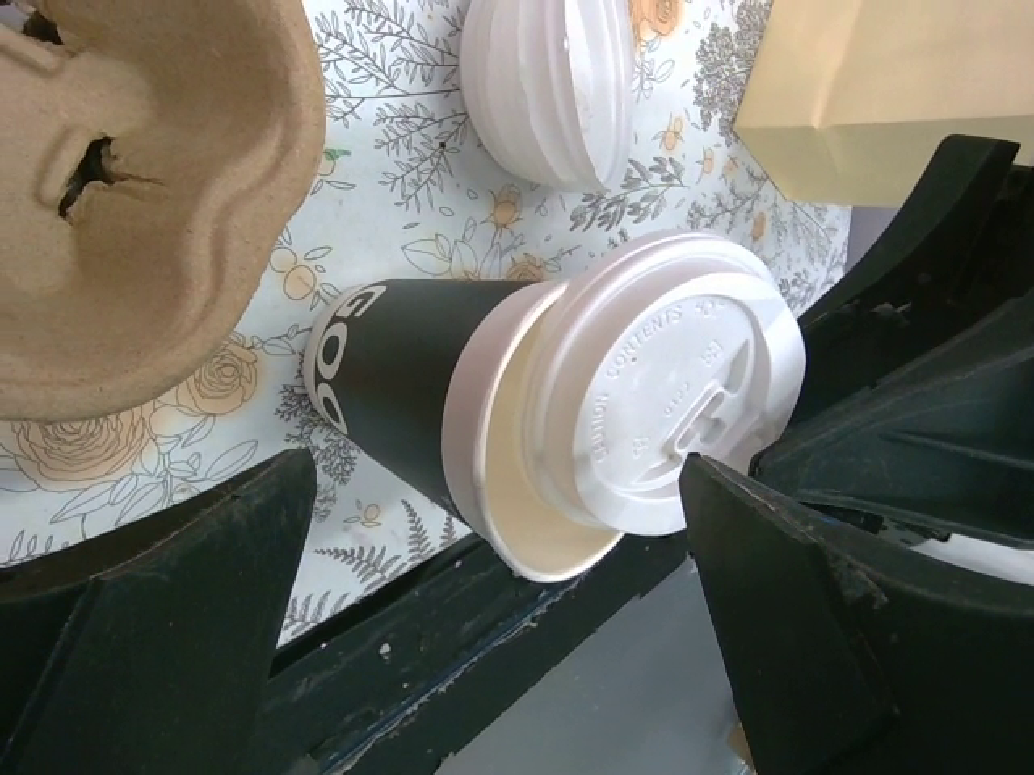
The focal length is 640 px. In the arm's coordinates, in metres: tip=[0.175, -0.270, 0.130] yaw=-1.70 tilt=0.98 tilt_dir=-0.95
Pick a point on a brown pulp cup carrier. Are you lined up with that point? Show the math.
Brown pulp cup carrier: at (163, 129)
Where the gripper would land if lowered straight down: (454, 453)
Gap right in the picture ≈ -0.041 m
Gap up in the picture ≈ 0.077 m
Picture right, in the arm's axes = (cos(yaw), sin(yaw)) = (cos(-1.70), sin(-1.70)) = (-0.129, -0.992)
Picture up, in the arm's axes = (-sin(yaw), cos(yaw)) = (0.992, -0.129)
Move = gap right × picture right + gap up × picture up = -0.041 × (-0.129, -0.992) + 0.077 × (0.992, -0.129) = (0.082, 0.031) m
Target = tip + move = (0.175, -0.270) + (0.082, 0.031) = (0.257, -0.239) m
Distance to move = √(0.082² + 0.031²) = 0.088 m
Lined up (within 0.02 m)? 0.088 ≥ 0.02, so no
